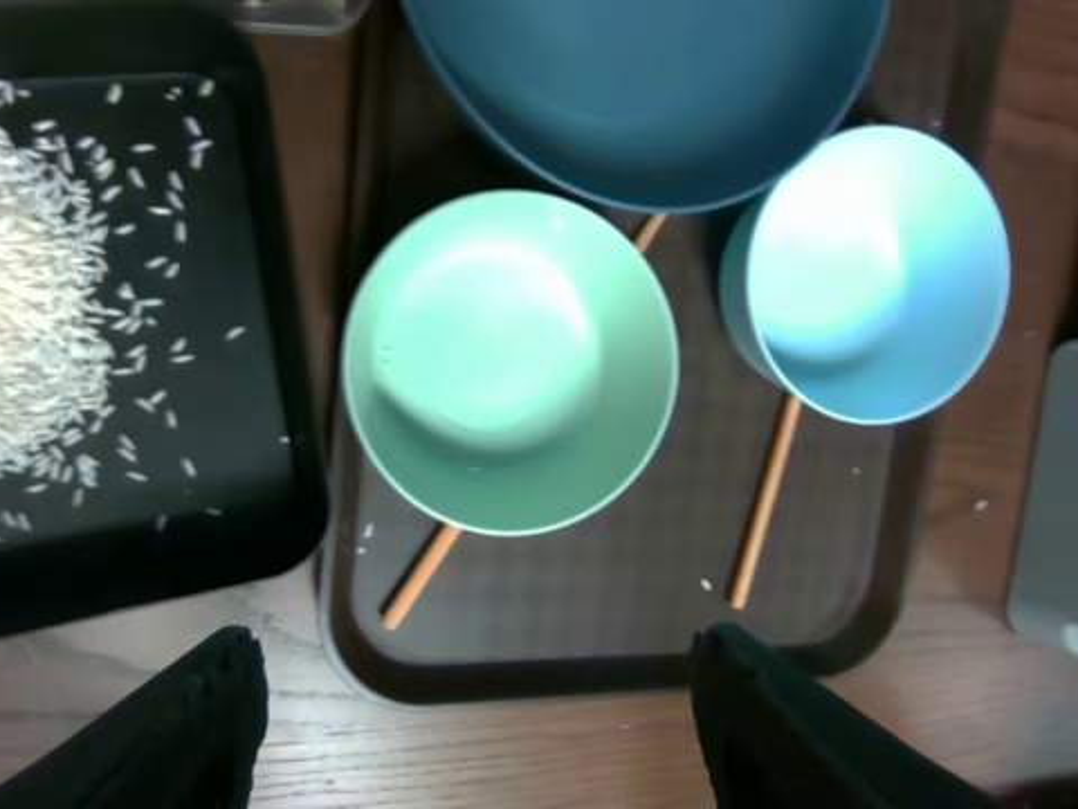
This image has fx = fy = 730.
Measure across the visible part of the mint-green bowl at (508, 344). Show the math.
Actual span ~ 12.3 cm
Opposite edges: (510, 192), (510, 533)
Apparent span = 533 - 192 = 341 px
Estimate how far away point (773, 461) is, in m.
0.350
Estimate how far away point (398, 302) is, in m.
0.281
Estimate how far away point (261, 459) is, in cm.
28.1
